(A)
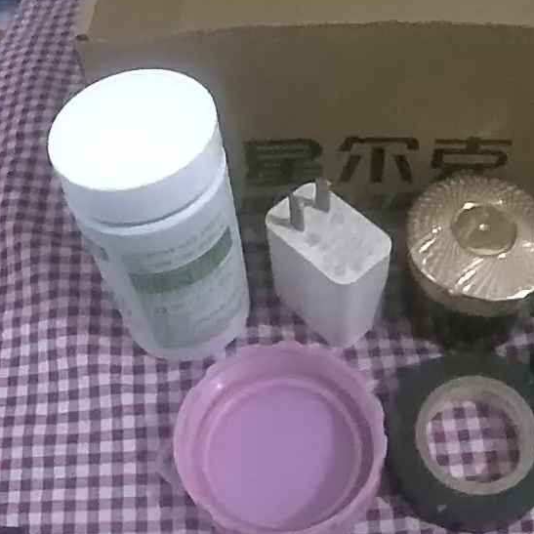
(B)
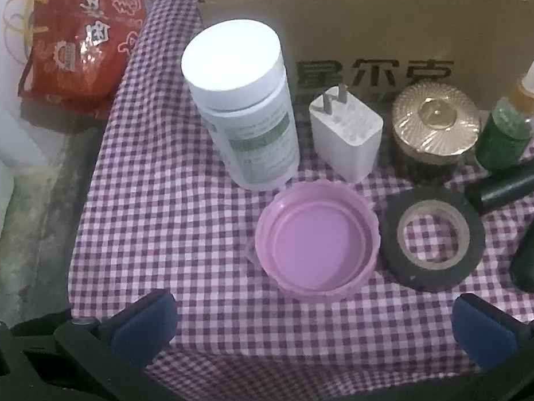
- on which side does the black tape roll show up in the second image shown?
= right
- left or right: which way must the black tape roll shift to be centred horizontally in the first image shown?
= left
